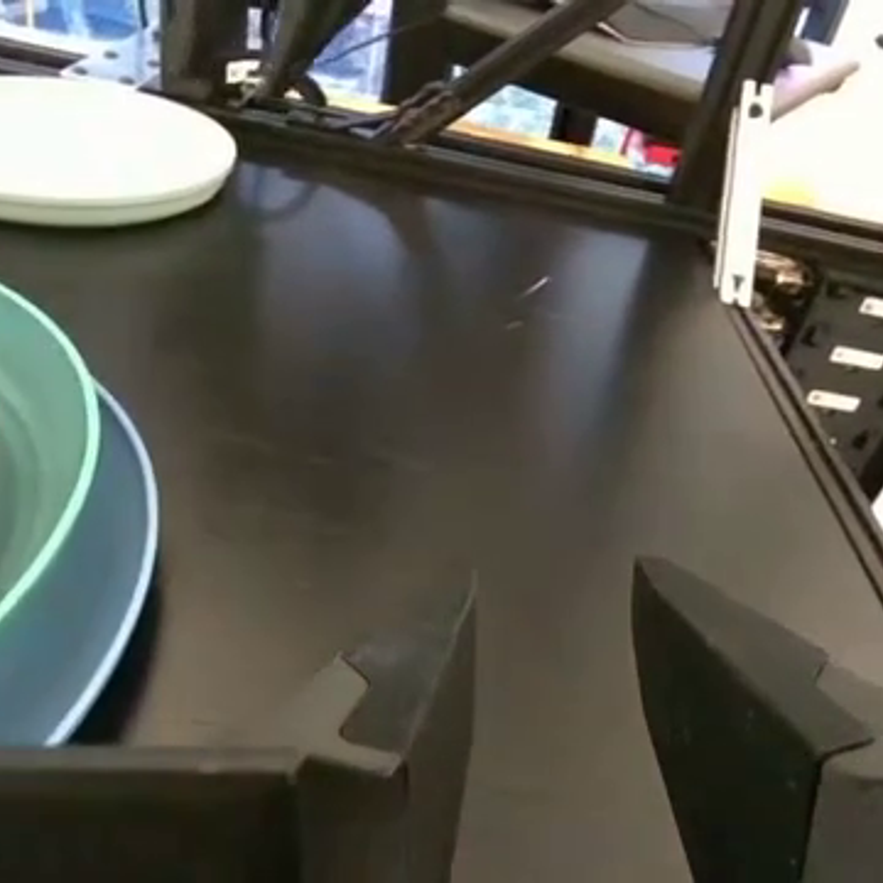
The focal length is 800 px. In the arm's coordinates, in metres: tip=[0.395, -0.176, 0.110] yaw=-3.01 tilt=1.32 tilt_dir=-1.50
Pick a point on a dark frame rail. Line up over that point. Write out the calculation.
Dark frame rail: pixel (818, 459)
Spot straight below the gripper: below the picture
Offset right in the picture: about 0.177 m
Offset up in the picture: about 0.228 m
Picture right, in the arm's axes = (cos(yaw), sin(yaw)) = (cos(-3.01), sin(-3.01)) = (-0.991, -0.131)
Picture up, in the arm's axes = (-sin(yaw), cos(yaw)) = (0.131, -0.991)
Move = offset right * picture right + offset up * picture up = 0.177 * (-0.991, -0.131) + 0.228 * (0.131, -0.991) = (-0.146, -0.249) m
Goal = tip + move = (0.395, -0.176) + (-0.146, -0.249) = (0.249, -0.425) m
Distance to move = sqrt((-0.146)^2 + (-0.249)^2) = 0.289 m
Lined up to begin with (within 0.02 m)? 0.289 >= 0.02, so no
